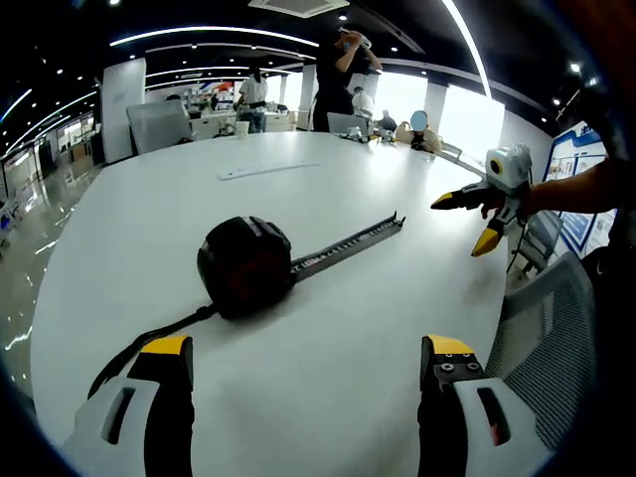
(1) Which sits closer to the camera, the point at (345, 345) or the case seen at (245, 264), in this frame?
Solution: case seen at (245, 264)
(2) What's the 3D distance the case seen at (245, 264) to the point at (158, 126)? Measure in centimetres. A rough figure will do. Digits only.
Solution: 118
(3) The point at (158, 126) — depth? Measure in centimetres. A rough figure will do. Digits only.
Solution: 77
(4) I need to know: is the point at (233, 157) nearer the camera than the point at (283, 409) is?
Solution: No.
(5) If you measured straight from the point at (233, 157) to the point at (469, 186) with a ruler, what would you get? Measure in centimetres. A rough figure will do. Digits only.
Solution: 66
